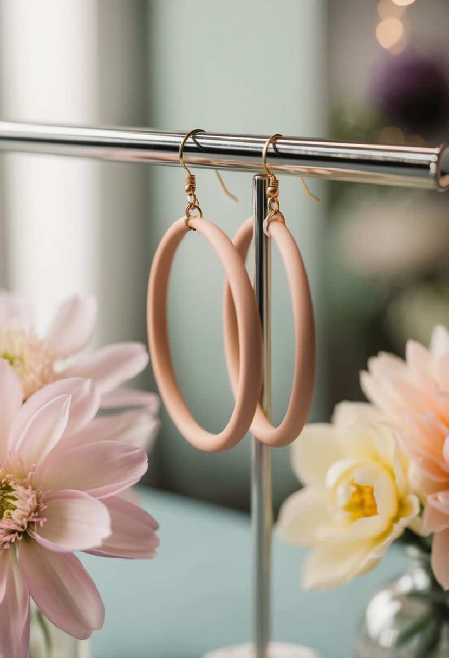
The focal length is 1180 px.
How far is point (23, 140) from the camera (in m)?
0.297
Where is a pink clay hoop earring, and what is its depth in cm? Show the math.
Position in the image: (242, 331)
Edges: (184, 139), (221, 449)
Apparent size = sqrt((221 - 184)^2 + (449 - 139)^2) = 312 px
Physical size ≈ 6.9 cm
Distance from the camera = focal length * physical size / apparent size = 1180 * 6.9 / 312 = 26.1 cm
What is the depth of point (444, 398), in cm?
28.4
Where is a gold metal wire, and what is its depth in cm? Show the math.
Position in the image: (192, 182)
Edges: (189, 131), (193, 230)
Apparent size = sqrt((193 - 189)^2 + (230 - 131)^2) = 99 px
Physical size ≈ 2.3 cm
Distance from the camera = focal length * physical size / apparent size = 1180 * 2.3 / 99 = 27.4 cm
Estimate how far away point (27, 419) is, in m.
0.254
